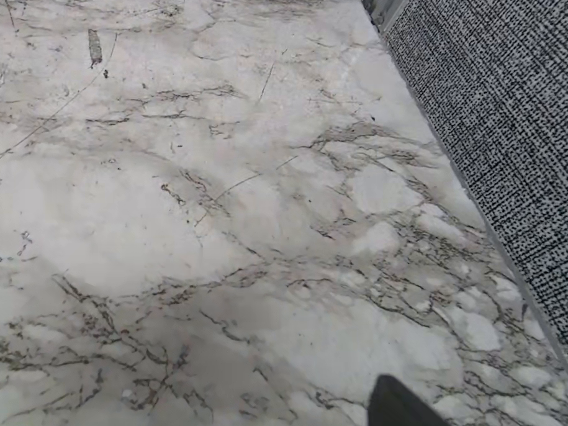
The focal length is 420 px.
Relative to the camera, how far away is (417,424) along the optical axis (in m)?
0.092

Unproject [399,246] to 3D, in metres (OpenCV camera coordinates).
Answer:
(0.070, 0.018, 0.312)

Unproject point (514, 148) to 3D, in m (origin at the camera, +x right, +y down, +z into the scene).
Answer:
(0.188, -0.055, 0.422)

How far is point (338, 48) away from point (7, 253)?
1.137ft

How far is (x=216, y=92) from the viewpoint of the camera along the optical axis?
0.322 m

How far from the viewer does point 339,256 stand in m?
0.286

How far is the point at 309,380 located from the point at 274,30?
296 mm

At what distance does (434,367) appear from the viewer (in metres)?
0.273

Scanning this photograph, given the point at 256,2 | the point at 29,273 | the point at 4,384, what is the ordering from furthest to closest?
the point at 256,2 → the point at 29,273 → the point at 4,384

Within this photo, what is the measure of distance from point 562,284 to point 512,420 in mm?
152

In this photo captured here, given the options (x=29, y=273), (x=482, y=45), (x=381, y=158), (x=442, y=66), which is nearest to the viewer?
(x=29, y=273)

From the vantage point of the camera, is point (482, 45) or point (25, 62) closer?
point (25, 62)

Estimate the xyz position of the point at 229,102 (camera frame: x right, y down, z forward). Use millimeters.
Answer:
(-43, -81, 322)

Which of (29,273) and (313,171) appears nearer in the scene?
(29,273)

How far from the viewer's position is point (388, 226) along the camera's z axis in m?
0.317

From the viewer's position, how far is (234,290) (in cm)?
24.1

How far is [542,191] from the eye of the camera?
40.2cm

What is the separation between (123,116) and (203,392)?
17.2 centimetres

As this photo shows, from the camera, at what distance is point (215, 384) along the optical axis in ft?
0.692

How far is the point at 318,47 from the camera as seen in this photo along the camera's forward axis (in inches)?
16.14

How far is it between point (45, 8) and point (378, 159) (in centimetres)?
29.3

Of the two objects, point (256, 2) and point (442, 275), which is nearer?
point (442, 275)

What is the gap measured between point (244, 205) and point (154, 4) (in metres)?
0.211
